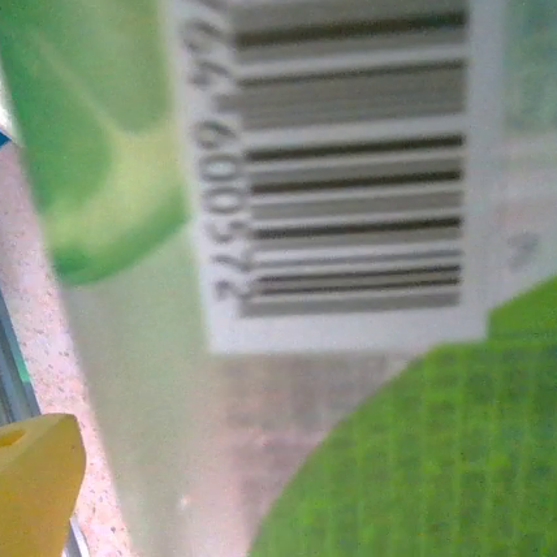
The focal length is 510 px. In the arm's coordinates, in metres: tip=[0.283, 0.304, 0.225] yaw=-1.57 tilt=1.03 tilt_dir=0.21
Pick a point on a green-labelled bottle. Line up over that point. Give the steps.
Green-labelled bottle: pixel (387, 259)
Where the gripper would land: (424, 511)
Gap right in the picture ≈ 0.027 m, after correcting for the viewing angle (in raw pixels, the point is left of the landing spot)
Gap up in the picture ≈ 0.007 m
Picture right, in the arm's axes = (cos(yaw), sin(yaw)) = (cos(-1.57), sin(-1.57)) = (0.001, -1.000)
Picture up, in the arm's axes = (-sin(yaw), cos(yaw)) = (1.000, 0.001)
Move = gap right × picture right + gap up × picture up = 0.027 × (0.001, -1.000) + 0.007 × (1.000, 0.001) = (0.007, -0.027) m
New position = tip + move = (0.283, 0.304) + (0.007, -0.027) = (0.290, 0.277) m
Length of the move = √(0.007² + (-0.027)²) = 0.028 m
Already lined up (within 0.02 m)? 0.028 ≥ 0.02, so no
